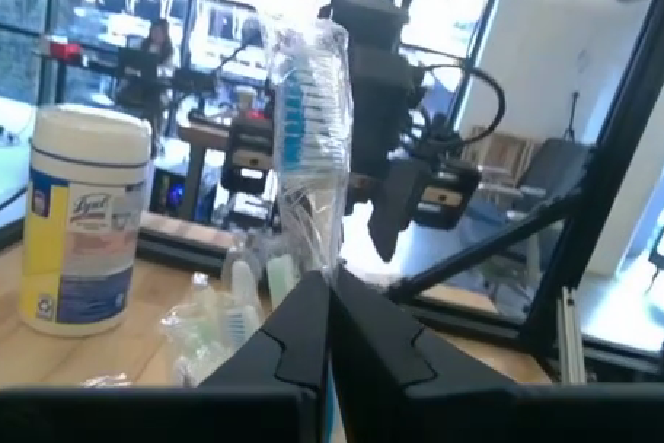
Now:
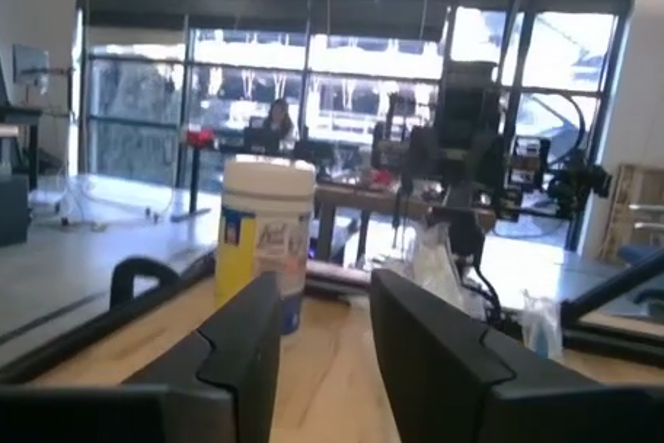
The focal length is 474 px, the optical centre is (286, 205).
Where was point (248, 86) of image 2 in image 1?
out of view
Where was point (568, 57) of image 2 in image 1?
[447, 18]
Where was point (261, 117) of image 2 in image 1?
[140, 36]
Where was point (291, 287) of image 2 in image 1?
[115, 267]
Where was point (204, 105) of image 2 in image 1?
[78, 13]
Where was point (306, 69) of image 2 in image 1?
out of view
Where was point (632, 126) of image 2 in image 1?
[490, 93]
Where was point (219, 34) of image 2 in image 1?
out of view
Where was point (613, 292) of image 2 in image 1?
[447, 272]
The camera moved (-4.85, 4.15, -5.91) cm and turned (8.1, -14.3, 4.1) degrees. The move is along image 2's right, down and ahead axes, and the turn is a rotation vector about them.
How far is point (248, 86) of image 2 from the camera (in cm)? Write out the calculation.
Match in image 1: out of view, so can't triangulate
Estimated depth ~ 484.3 cm
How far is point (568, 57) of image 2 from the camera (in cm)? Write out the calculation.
Match in image 1: (447, 18)
Lens distortion: small
Without the rotation = (447, 18) rotated by (-8.1, 14.3, -4.1) degrees = (569, 59)
Parallax in y = 59 - 57 = 2 px, too small to triangulate
Estimated depth ~ 419.1 cm
